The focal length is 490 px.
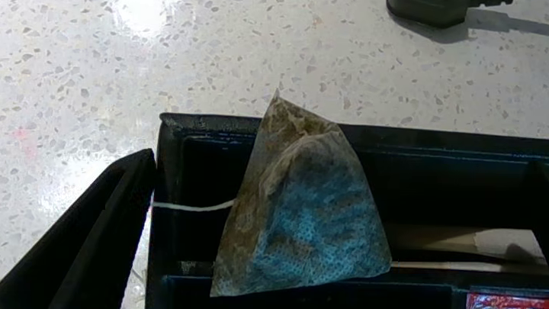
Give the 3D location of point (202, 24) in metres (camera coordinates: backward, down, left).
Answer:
(-0.250, -0.064, 0.036)

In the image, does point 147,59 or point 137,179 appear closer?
point 137,179

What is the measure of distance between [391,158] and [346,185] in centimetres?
3.1

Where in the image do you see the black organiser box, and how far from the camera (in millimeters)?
(445, 146), 130 millimeters

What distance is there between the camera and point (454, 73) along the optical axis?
0.247 m

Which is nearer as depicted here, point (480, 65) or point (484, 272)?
point (484, 272)

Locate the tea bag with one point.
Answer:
(300, 214)

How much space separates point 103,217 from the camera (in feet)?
0.310

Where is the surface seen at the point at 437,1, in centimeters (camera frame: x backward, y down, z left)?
(-23.7, -7.4, -7.9)

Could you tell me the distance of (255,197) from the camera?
0.347 feet

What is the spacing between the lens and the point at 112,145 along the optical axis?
227 mm

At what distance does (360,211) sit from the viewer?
0.344ft

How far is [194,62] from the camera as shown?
24.3 cm

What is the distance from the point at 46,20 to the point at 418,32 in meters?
0.185

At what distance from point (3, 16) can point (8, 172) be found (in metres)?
0.079

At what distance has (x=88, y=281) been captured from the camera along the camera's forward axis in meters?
0.084

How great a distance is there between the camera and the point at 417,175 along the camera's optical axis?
0.133 m
